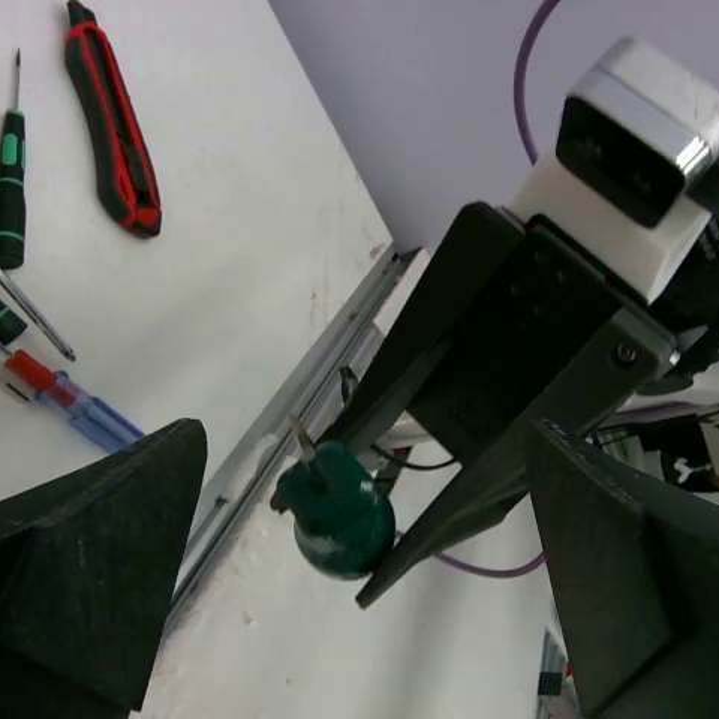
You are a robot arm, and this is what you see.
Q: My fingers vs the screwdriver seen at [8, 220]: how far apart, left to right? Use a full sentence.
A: The off-center distance of the screwdriver seen at [8, 220] from the gripper centerline is 8 inches to the left.
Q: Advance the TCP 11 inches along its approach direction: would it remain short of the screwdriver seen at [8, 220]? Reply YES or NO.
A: NO
